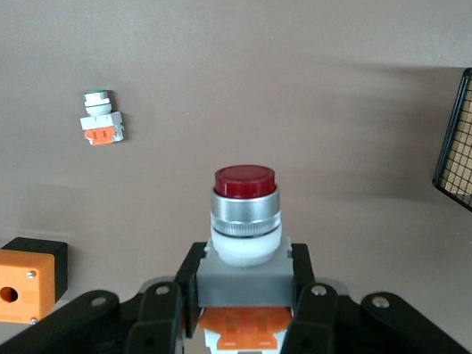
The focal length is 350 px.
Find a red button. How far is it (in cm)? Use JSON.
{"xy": [238, 182], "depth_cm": 12.6}
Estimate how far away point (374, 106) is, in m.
0.435
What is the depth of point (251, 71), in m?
0.421
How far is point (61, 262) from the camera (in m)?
0.456
